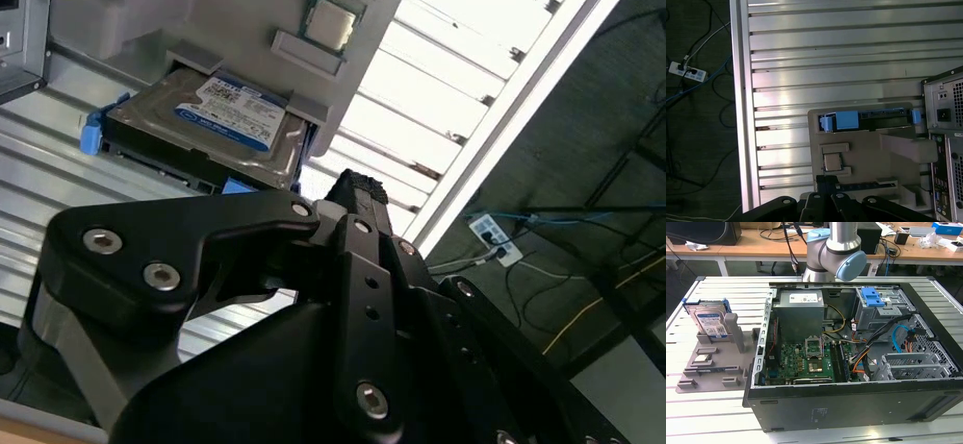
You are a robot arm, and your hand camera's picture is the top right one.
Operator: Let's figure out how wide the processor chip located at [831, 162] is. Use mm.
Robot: My estimate is 33 millimeters.
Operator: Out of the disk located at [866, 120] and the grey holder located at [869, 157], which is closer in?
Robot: Going with the disk.
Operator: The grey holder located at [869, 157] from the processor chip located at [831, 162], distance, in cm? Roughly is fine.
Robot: approx 8 centimeters
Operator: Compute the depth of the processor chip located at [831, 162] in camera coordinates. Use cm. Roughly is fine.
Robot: Roughly 36 centimeters.
